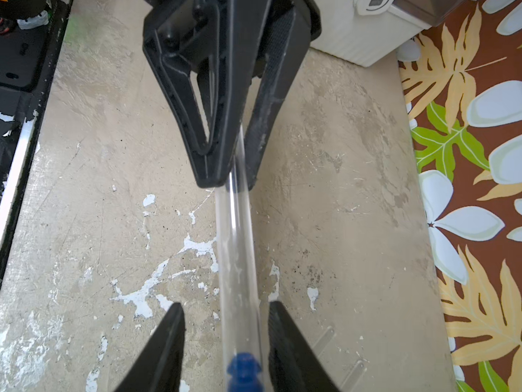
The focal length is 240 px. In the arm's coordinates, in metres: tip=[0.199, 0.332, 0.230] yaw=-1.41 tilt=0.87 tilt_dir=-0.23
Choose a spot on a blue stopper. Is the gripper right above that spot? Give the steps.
Blue stopper: at (242, 371)
Spot straight below the gripper: (227, 315)
Offset right in the picture ≈ 0.000 m
Offset up in the picture ≈ -0.013 m
Picture right, in the arm's axes = (cos(yaw), sin(yaw)) = (cos(-1.41), sin(-1.41)) = (0.160, -0.987)
Picture up, in the arm's axes = (-sin(yaw), cos(yaw)) = (0.987, 0.160)
Move = offset right × picture right + offset up × picture up = 0.000 × (0.160, -0.987) + (-0.013) × (0.987, 0.160) = (-0.013, -0.002) m
Goal = tip + move = (0.199, 0.332) + (-0.013, -0.002) = (0.186, 0.330) m
Distance to move = √((-0.013)² + (-0.002)²) = 0.013 m
Lined up (within 0.02 m)? 0.013 < 0.02, so yes
